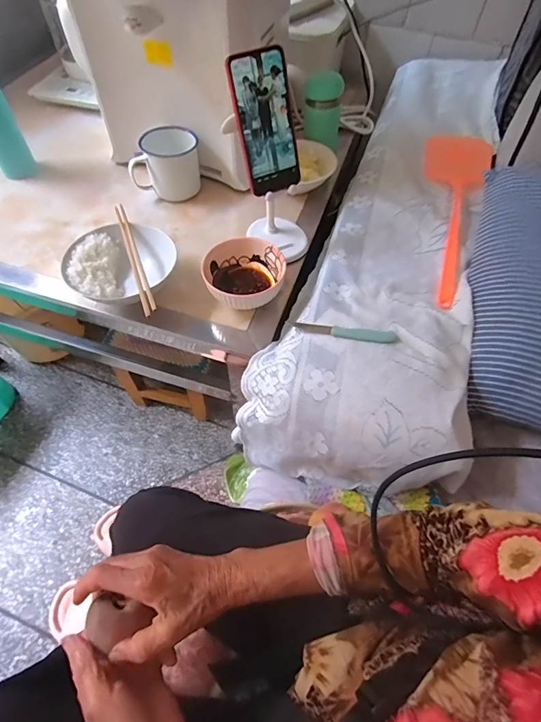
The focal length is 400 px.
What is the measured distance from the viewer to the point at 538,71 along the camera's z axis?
689mm

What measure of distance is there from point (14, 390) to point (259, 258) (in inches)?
34.33

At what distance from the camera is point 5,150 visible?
2.328ft

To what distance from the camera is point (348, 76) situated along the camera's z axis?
0.949 m

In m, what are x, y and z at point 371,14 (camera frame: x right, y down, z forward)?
(0.229, -0.787, 0.901)

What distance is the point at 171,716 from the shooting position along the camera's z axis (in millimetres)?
329

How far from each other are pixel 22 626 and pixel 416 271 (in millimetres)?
1001

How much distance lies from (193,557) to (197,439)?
64.2 cm

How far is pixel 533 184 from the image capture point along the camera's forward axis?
0.706m

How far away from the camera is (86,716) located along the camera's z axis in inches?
12.21

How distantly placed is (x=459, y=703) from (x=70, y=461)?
0.950m

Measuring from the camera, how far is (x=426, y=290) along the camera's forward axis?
59.0cm

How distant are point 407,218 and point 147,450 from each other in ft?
2.598

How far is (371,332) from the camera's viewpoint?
1.724 ft

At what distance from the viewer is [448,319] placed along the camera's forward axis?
556 millimetres

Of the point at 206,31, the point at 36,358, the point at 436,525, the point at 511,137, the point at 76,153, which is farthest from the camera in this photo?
the point at 36,358

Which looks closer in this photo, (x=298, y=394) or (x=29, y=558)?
(x=298, y=394)

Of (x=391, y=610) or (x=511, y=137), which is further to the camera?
(x=511, y=137)

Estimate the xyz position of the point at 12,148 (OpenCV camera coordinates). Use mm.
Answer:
(-463, -382, 712)

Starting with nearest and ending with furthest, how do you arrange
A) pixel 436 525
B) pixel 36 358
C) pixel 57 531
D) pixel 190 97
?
pixel 436 525, pixel 190 97, pixel 57 531, pixel 36 358

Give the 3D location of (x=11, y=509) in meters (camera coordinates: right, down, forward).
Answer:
(-0.601, 0.344, 0.924)

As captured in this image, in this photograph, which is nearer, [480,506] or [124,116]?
[480,506]

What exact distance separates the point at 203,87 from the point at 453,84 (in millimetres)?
580
